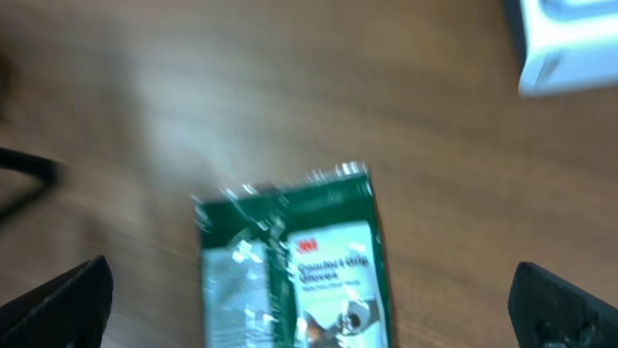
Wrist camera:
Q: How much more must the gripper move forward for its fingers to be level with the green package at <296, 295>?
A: Estimated 144 millimetres.
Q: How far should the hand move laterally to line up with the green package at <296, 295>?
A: Something like 11 millimetres to the left.
